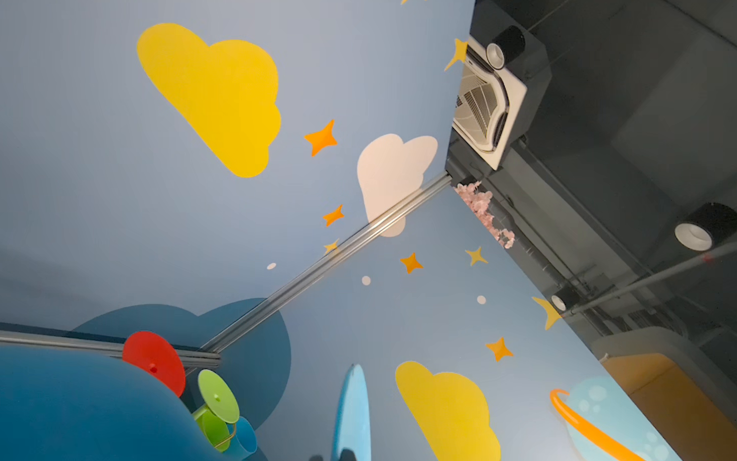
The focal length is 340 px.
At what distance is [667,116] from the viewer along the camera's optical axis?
8.079ft

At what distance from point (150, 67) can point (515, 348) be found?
0.884 meters

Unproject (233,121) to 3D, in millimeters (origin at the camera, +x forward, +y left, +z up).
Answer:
(455, 185, 135)

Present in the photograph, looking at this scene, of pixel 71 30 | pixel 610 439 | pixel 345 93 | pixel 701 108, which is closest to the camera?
pixel 71 30

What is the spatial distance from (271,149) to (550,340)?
0.762 m

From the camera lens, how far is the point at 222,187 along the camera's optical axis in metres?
0.527

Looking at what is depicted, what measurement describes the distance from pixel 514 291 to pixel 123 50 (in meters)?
0.887

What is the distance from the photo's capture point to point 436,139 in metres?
0.841

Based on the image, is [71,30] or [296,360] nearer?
[71,30]

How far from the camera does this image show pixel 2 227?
35.4cm

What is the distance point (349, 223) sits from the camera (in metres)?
0.898

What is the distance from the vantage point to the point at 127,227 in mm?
469

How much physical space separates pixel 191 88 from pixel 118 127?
0.297ft

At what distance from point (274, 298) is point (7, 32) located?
2.504 ft

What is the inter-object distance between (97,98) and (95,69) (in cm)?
2.9

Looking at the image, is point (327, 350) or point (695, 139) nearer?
point (327, 350)

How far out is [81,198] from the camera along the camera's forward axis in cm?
39.3

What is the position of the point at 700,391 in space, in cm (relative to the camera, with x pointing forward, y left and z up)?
(213.6, -191.9, -88.3)

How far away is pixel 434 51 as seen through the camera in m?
0.598

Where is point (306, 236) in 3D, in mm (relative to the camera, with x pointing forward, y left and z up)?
(813, 154, -18)

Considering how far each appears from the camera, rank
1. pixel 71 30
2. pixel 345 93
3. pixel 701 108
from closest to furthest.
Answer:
pixel 71 30
pixel 345 93
pixel 701 108

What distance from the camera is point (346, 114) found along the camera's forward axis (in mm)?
581

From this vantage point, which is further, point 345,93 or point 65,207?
point 345,93
